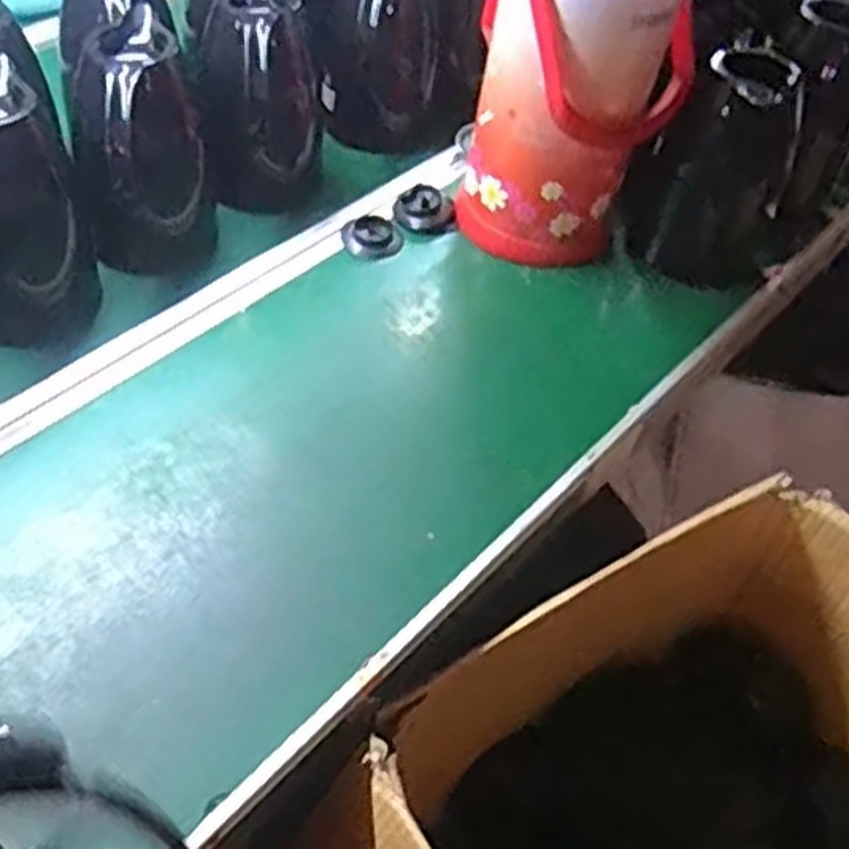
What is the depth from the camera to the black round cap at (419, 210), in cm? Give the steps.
Edges: (392, 211), (454, 211)
Actual size across the line of sight ≈ 6.3 cm
Size in the image = 454 − 392 = 62 px
Focal length ≈ 960 px
Depth = focal length × actual size ÷ size in the image = 960 × 6.3 ÷ 62 = 97.5 cm
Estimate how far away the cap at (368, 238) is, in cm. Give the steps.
Edges: (341, 238), (403, 238)
Actual size across the line of sight ≈ 6.2 cm
Size in the image = 403 − 341 = 62 px
Depth = focal length × actual size ÷ size in the image = 960 × 6.2 ÷ 62 = 96.0 cm
